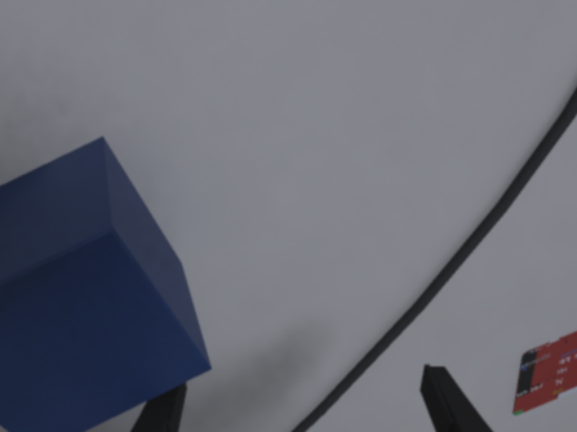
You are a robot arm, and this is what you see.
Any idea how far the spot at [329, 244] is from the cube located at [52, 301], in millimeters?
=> roughly 99 millimeters
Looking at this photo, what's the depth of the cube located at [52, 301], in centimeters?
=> 9.5 centimeters.
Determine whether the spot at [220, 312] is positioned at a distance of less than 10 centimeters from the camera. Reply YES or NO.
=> NO
